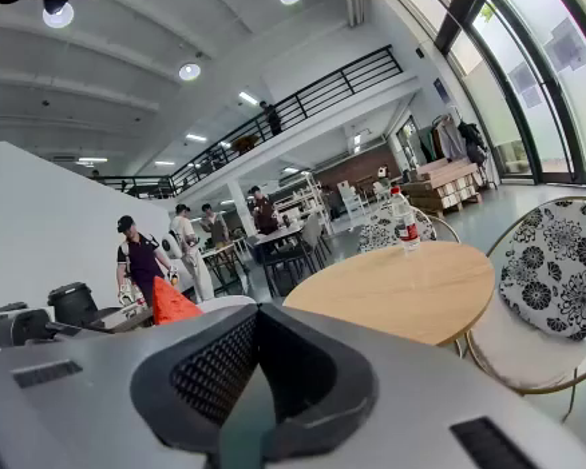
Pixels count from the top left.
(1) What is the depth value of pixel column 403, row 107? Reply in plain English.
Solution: It's 4.1 m away.
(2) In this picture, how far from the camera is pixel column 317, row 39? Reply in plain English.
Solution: 3.6 m, roughly.
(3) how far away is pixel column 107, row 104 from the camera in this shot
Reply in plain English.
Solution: The depth is 3.5 m.
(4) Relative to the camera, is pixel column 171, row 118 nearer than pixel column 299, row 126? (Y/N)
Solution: N
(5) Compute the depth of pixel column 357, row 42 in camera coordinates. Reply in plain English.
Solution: Looks like 3.3 m.
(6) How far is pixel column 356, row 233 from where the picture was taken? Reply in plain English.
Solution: Estimated at 4.3 m.
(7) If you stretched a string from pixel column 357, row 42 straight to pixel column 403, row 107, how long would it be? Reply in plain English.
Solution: Looks like 1.9 m.
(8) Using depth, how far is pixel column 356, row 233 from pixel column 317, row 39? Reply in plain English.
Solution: It comes to 4.7 m.
